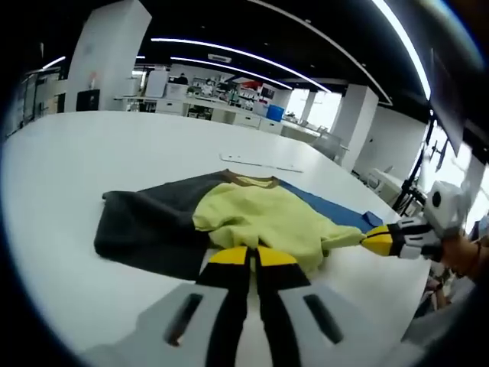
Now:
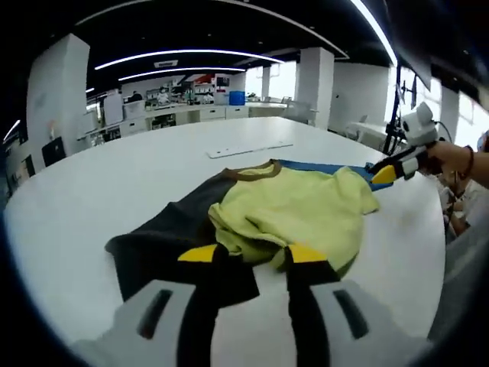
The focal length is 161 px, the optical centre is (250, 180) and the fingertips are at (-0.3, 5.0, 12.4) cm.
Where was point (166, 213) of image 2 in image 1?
[161, 189]
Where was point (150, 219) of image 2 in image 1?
[148, 188]
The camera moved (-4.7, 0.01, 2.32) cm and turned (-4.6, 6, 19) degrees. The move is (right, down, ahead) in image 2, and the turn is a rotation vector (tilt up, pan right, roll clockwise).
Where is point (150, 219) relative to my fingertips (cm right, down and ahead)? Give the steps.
Match in image 1: (148, 188)
Lens distortion: too large to triangulate
Depth ≈ 21.1 cm
Right of the camera ≈ -15.7 cm
Down from the camera ≈ 6.0 cm
Offset = (right, down, depth) − fingertips = (-15.7, 6.0, 21.1) − (-0.3, 5.0, 12.4) = (-15.4, 1.0, 8.7) cm
Between the fingers? no
